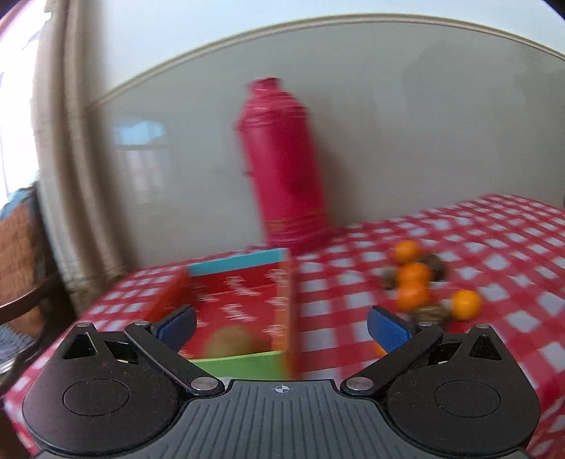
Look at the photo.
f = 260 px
[request] Compute the depth of the spot at [454, 80] in camera coordinates. Tell me briefly.
[reply] The spot at [454, 80] is at a depth of 504 millimeters.
[request] Determine whether the spot at [450, 258] is located at a distance greater than 600 millimeters from the camera. Yes or no?
[reply] No.
[request] Estimate the distance from the camera to the spot at [449, 49]. Use a full sentence.
[reply] The spot at [449, 49] lies at roughly 475 millimeters from the camera.
[request] Identify whichever of the spot at [475, 176] and the spot at [150, 351] lies farther from the camera. Use a full sentence.
[reply] Of the pair the spot at [475, 176] and the spot at [150, 351], the one farther out is the spot at [475, 176].
[request] Checking: how far is the spot at [244, 91] from my camera right now? Use a full sentence.
[reply] In this image, the depth of the spot at [244, 91] is roughly 566 millimeters.
[request] Report the depth value at the spot at [195, 132]. Use a full sentence.
[reply] The camera is separated from the spot at [195, 132] by 602 millimeters.
[request] How distant is the spot at [244, 91] from the spot at [450, 258]? Use a full sentence.
[reply] Between the spot at [450, 258] and the spot at [244, 91], the distance is 573 millimeters.
[request] If I drew a straight line from the spot at [449, 49] to the spot at [195, 132], how long would it be? Use a full sentence.
[reply] The straight-line distance between the spot at [449, 49] and the spot at [195, 132] is 751 millimeters.
